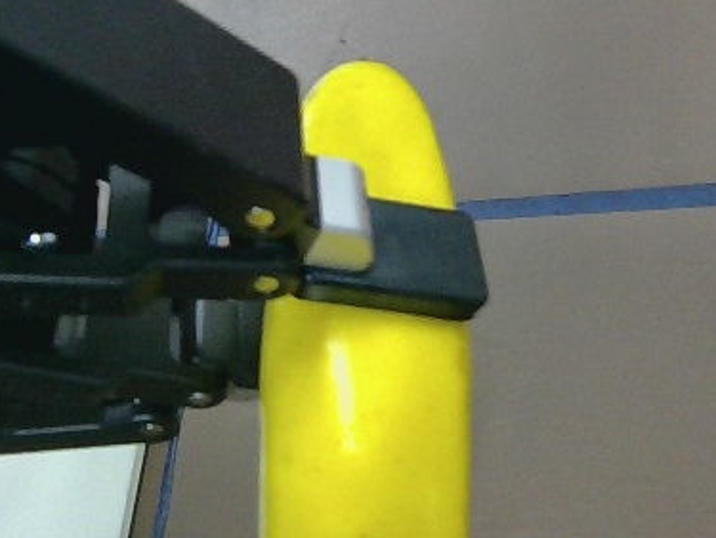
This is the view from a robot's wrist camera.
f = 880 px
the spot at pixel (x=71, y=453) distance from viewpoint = 54 cm
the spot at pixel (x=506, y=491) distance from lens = 38 cm
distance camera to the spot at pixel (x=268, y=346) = 15 cm
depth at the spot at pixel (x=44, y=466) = 55 cm
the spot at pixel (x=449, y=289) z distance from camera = 15 cm
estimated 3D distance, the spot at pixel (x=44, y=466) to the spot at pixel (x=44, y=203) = 47 cm
